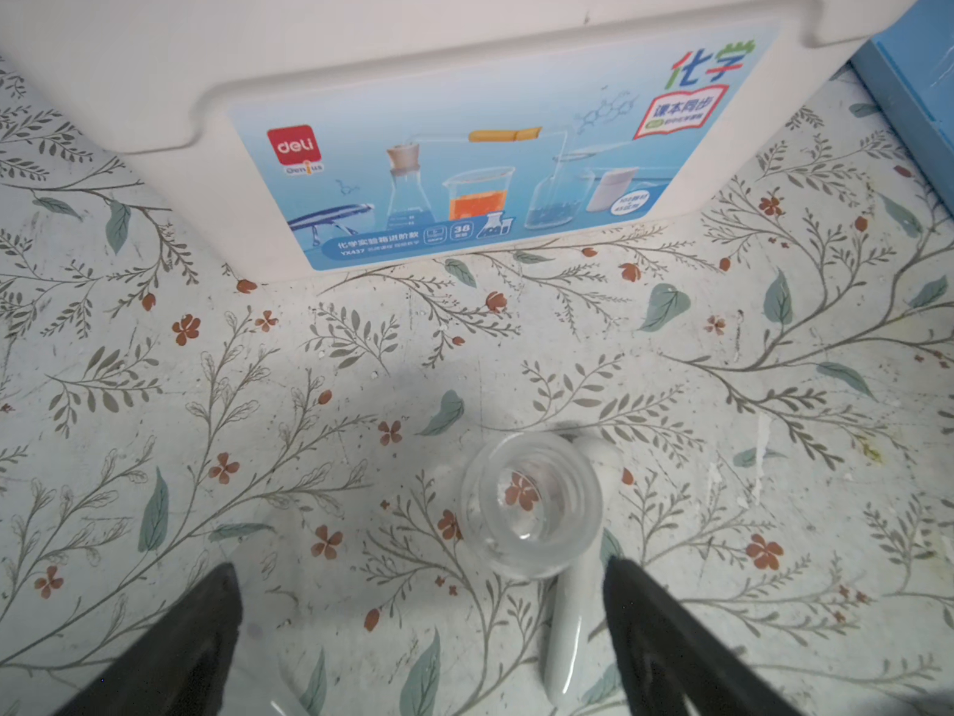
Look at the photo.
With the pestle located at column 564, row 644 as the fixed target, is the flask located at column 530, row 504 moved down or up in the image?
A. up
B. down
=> B. down
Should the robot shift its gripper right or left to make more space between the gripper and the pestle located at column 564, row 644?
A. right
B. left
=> B. left
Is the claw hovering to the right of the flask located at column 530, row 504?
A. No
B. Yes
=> A. No
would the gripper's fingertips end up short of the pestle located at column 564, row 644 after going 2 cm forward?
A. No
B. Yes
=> B. Yes
